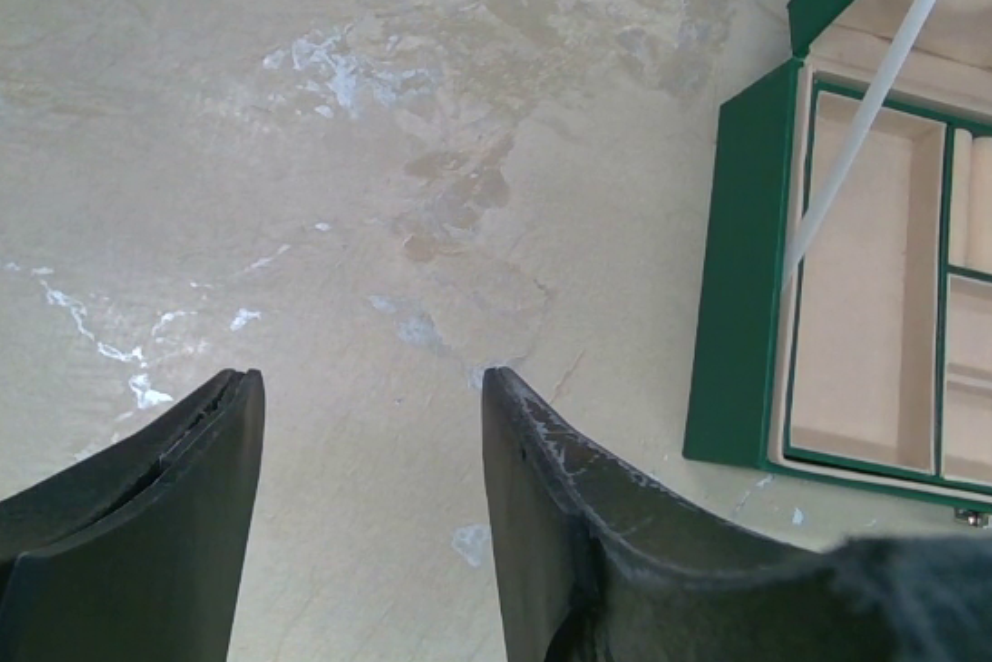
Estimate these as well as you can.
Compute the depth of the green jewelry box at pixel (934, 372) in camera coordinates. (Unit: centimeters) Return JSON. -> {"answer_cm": 30.7}
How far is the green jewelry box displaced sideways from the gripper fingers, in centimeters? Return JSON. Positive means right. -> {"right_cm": 21.7}
